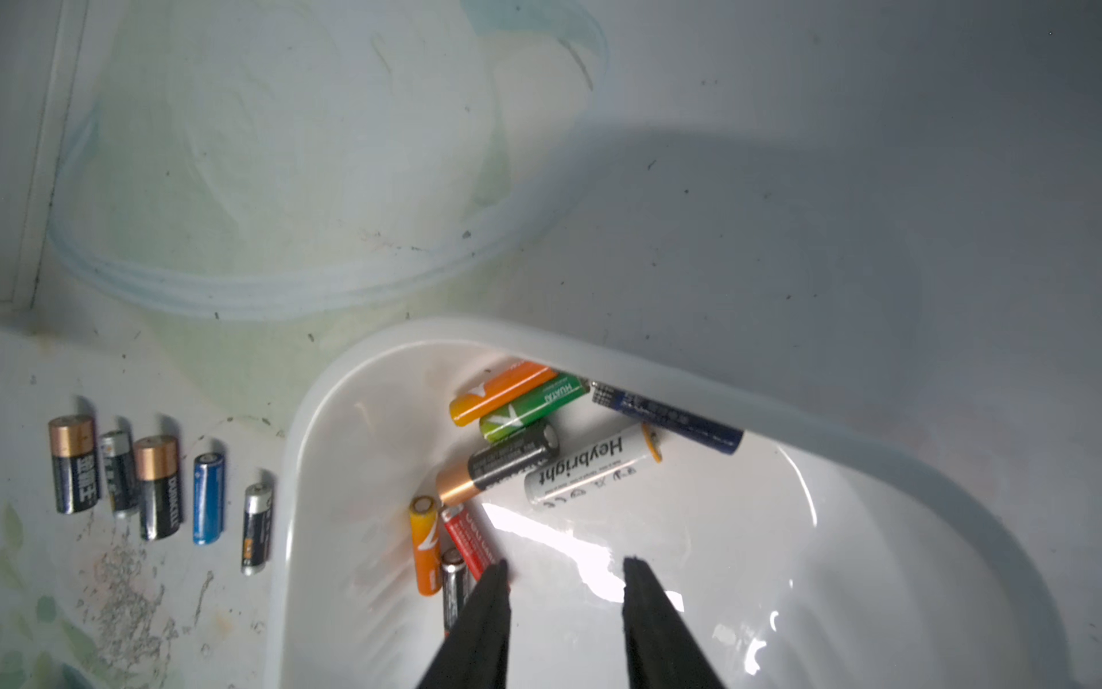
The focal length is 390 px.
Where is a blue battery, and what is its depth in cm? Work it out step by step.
Pixel: (633, 405)
Opposite edges: (593, 394), (739, 444)
Size in pixels = √((739 - 593)² + (444 - 394)²) = 154 px
Physical size ≈ 4.7 cm
Distance = focal length · physical size / size in pixels = 390 · 4.7 / 154 = 11.9 cm
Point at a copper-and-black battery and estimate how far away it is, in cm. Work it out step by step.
Pixel: (158, 448)
Opposite edges: (154, 435), (163, 537)
Size in pixels = √((163 - 154)² + (537 - 435)²) = 102 px
Physical size ≈ 5.1 cm
Distance = focal length · physical size / size in pixels = 390 · 5.1 / 102 = 19.5 cm
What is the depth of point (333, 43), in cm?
14.7
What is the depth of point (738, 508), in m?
0.135
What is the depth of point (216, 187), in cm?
16.9
